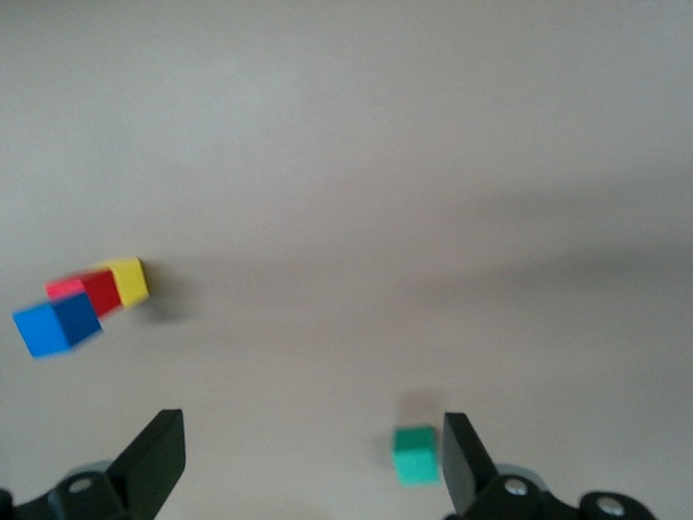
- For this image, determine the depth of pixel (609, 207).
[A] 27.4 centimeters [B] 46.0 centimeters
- [B] 46.0 centimeters
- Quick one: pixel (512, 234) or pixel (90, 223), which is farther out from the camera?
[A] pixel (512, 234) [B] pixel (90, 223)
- [B] pixel (90, 223)
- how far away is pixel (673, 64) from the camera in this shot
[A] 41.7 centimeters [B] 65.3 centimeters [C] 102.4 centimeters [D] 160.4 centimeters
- [A] 41.7 centimeters
